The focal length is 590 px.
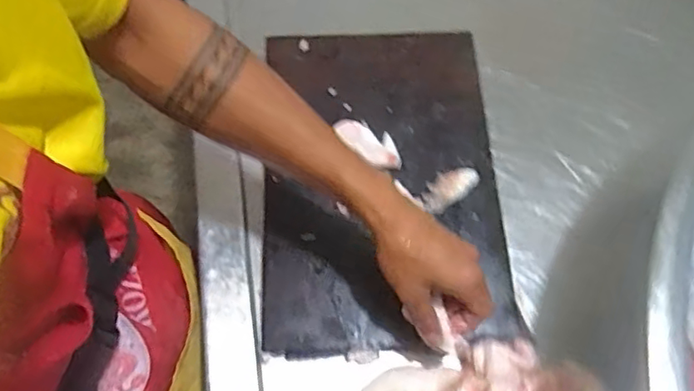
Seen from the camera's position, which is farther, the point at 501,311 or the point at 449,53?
the point at 449,53

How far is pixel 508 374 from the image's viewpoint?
54.6cm

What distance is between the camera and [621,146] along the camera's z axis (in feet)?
2.303

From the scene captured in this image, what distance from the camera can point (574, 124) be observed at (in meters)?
0.719

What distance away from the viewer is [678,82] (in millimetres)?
742

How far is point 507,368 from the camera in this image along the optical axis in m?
0.548

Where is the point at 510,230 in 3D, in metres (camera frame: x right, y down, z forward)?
(0.182, 0.039, 0.659)

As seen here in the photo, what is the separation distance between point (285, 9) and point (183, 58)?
1.546 ft

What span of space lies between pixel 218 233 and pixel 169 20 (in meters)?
0.268

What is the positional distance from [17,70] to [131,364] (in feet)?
0.876

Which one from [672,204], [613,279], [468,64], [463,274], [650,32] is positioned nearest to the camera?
[672,204]

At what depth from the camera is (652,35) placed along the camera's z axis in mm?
791

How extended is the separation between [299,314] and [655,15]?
62.8 cm

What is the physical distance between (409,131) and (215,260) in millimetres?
257

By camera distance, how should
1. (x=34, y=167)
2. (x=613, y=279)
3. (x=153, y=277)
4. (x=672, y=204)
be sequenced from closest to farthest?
(x=34, y=167)
(x=672, y=204)
(x=153, y=277)
(x=613, y=279)

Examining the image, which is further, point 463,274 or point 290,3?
point 290,3

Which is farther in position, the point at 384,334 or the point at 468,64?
the point at 468,64

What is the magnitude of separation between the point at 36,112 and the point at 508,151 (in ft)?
1.665

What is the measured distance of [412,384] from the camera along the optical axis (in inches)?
23.02

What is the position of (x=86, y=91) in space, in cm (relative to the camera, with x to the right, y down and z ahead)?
(-16.1, -6.4, 36.6)

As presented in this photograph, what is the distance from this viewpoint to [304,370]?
603 mm

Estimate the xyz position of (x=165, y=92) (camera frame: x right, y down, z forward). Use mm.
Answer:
(-132, -75, 430)

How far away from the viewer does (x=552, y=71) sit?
0.752m
